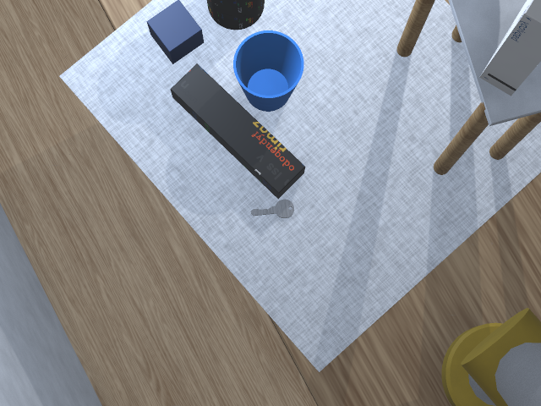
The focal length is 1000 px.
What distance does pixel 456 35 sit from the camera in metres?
1.236

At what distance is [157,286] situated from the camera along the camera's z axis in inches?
75.08

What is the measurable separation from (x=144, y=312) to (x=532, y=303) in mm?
899

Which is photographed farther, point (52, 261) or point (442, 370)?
point (52, 261)

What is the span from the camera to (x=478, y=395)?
1.122m

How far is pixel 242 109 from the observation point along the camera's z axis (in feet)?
3.912

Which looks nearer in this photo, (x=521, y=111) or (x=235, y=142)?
(x=521, y=111)

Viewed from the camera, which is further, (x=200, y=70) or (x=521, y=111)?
(x=200, y=70)

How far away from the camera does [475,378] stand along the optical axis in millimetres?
1014

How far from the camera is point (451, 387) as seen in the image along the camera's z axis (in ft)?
3.737

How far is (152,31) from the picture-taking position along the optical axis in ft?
3.978

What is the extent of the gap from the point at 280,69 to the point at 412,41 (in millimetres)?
164

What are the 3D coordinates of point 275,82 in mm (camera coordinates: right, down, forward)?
(6, -149, 1234)

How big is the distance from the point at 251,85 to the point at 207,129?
79 mm

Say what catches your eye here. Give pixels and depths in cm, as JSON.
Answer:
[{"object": "key", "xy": [277, 210], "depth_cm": 120.5}, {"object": "cup", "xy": [268, 68], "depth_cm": 123.7}]

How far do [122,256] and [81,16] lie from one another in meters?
0.494

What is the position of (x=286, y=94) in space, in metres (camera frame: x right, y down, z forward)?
(0.018, -0.124, 1.139)

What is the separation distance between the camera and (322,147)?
4.014 ft
